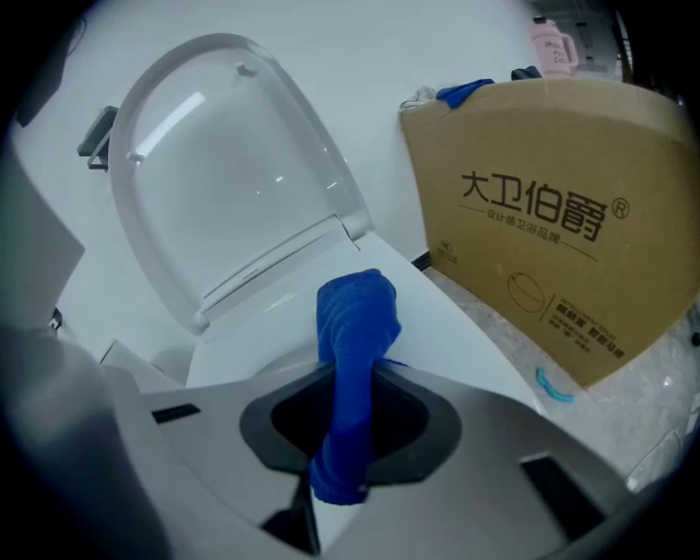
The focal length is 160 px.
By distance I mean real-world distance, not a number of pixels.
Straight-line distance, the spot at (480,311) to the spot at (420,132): 61.7 cm.
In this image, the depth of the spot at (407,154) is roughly 46.6 cm.
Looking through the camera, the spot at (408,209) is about 57.7 cm away.
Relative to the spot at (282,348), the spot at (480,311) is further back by 33.1 cm.
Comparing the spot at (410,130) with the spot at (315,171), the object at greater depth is the spot at (410,130).
